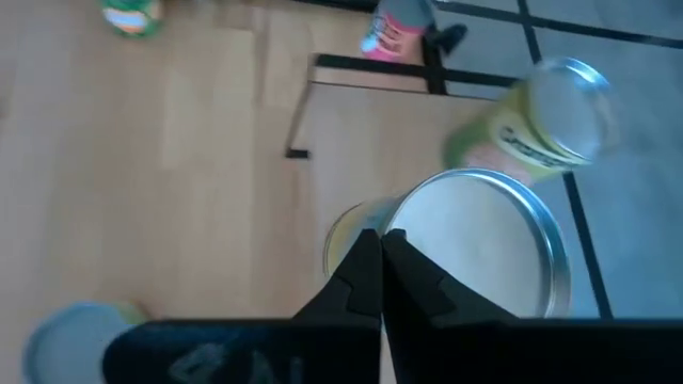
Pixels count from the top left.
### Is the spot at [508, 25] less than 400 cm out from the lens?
yes

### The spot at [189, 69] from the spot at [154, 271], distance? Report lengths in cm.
23.2 cm

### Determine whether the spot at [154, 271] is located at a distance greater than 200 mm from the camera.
yes

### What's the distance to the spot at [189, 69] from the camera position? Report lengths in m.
0.403 m

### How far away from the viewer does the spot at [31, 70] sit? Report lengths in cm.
35.6 cm

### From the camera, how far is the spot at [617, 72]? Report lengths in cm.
207.6 cm

